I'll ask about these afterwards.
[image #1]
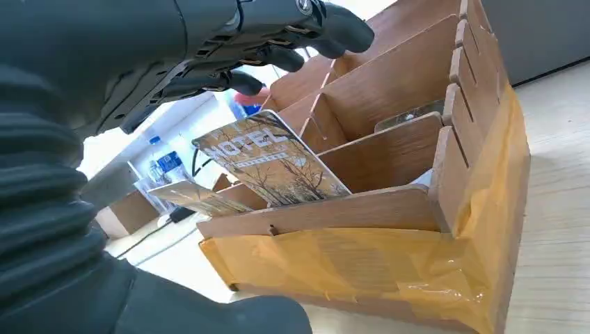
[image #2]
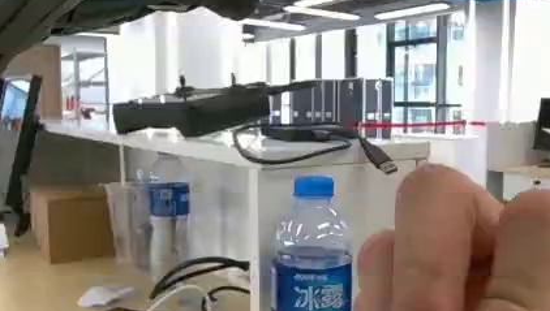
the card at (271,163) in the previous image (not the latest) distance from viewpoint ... 5 inches
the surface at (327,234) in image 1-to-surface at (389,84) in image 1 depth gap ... 2 inches
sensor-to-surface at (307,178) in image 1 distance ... 5 inches
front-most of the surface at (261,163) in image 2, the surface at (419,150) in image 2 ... the surface at (261,163) in image 2
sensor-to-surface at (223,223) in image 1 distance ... 8 inches
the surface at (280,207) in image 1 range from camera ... 7 inches
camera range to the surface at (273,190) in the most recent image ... 18 inches
